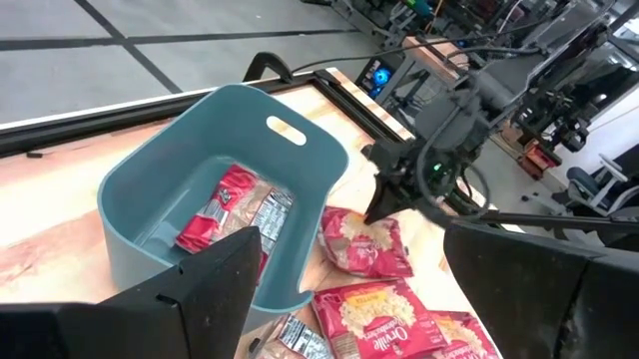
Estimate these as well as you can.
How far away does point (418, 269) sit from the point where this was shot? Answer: 22.0 inches
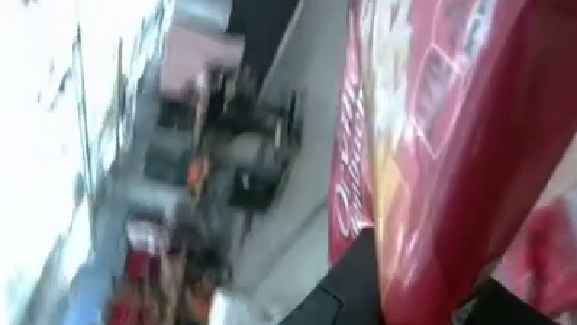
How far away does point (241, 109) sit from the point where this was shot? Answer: 153.5 inches
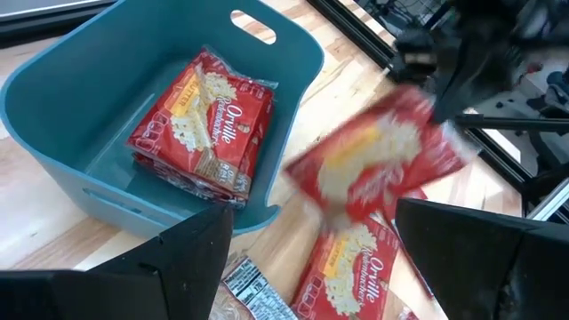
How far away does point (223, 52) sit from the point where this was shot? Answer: 15.3 inches
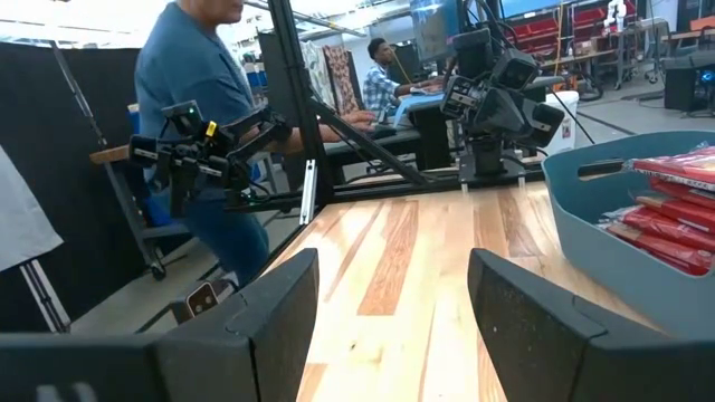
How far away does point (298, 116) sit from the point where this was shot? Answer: 30.4 inches
